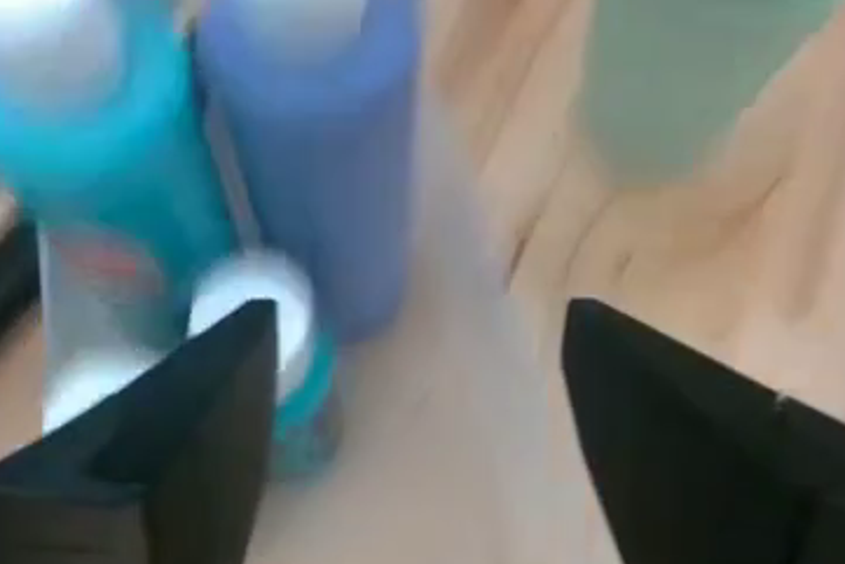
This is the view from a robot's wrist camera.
To slide the tall teal bottle at column 76, row 113 toward the centre of the photo, which side of it should you push on, right or left? Answer in JSON.

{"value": "left"}

Seen from the camera, would moving leftward make the gripper's sideways miss of the tall teal bottle at column 76, row 113 worse? Answer in JSON.

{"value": "no"}

Is nudging the white cap at column 29, row 5 to the right in the camera frame the way to close the gap between it and the gripper? Answer in JSON.

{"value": "yes"}

Someone directly behind the camera, looking where it looks, wants to face the white cap at column 29, row 5. Should they turn right or left? Answer in JSON.

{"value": "left"}

